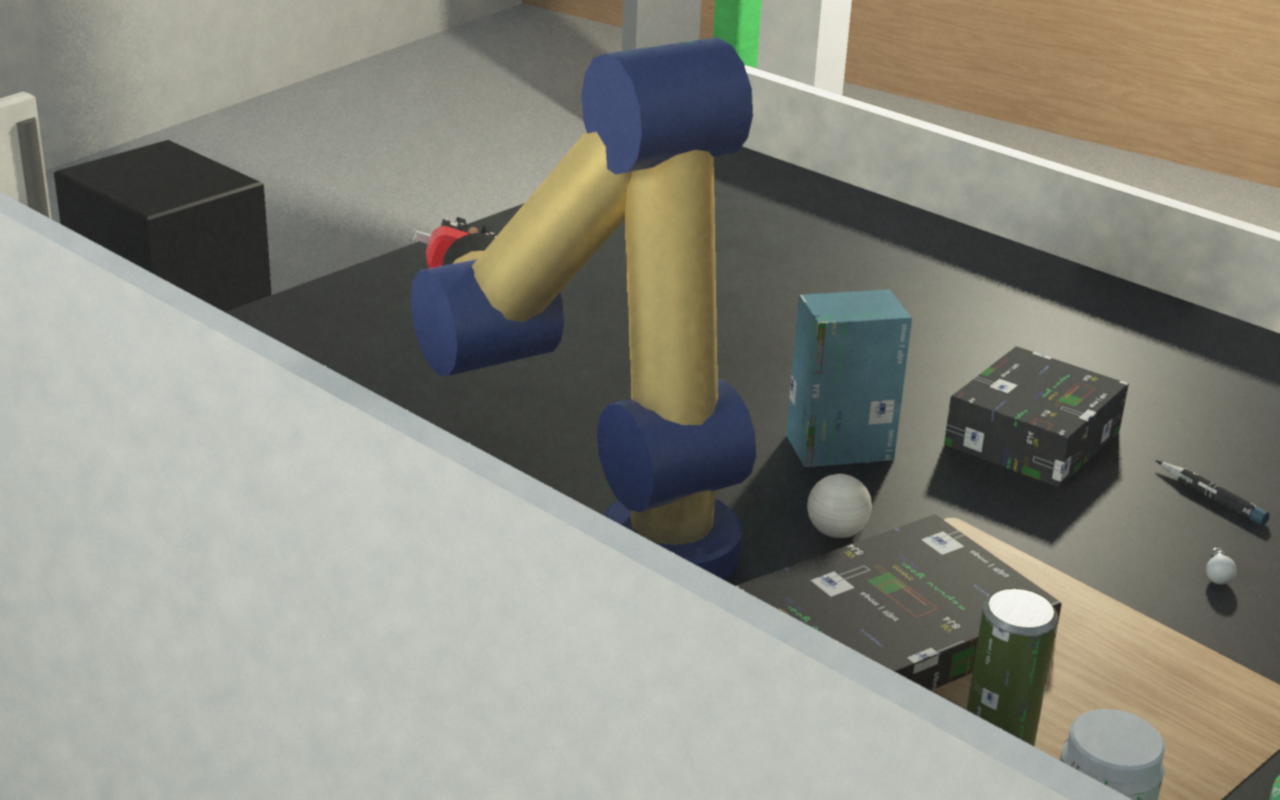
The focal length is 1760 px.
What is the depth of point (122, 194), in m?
2.86
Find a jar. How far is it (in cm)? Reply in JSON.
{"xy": [1117, 752], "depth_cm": 115.5}
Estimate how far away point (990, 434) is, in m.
1.69
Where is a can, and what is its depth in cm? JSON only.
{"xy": [1013, 662], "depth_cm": 124.7}
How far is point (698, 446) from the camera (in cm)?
144.0
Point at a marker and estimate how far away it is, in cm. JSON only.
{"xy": [1218, 494], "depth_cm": 164.2}
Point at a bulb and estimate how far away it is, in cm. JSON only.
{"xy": [1220, 567], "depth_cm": 151.7}
